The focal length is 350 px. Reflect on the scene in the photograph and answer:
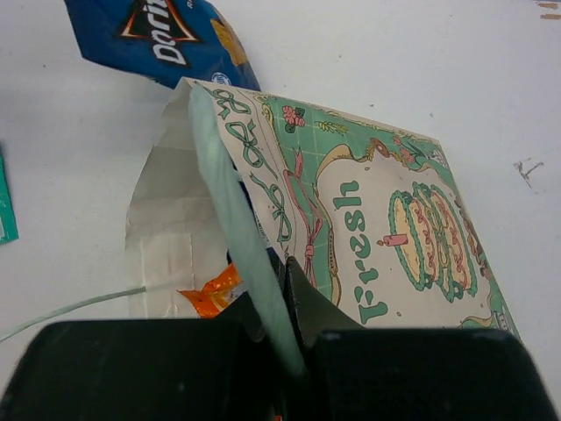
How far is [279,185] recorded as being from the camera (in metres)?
0.162

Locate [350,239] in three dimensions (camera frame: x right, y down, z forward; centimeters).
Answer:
(3.5, 1.3, 19.5)

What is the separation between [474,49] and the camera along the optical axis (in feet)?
1.507

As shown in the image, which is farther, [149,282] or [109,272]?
[109,272]

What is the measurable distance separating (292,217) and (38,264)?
0.382m

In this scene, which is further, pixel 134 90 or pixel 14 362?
pixel 134 90

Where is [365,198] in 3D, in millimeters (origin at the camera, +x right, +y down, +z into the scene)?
(49, -11, 216)

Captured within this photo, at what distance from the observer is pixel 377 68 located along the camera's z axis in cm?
45.4

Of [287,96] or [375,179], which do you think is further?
[287,96]

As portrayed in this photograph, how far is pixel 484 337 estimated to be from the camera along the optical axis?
33mm

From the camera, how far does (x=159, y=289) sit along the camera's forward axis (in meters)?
0.272

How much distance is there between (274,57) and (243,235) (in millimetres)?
433

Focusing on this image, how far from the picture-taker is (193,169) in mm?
232

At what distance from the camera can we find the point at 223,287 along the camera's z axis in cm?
26.6

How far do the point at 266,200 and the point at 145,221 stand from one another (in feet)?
0.489

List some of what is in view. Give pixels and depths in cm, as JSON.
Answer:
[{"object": "printed panel", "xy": [394, 228], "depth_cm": 22.3}]

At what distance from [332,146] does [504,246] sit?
0.296 meters

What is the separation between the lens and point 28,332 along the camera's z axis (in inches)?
14.92
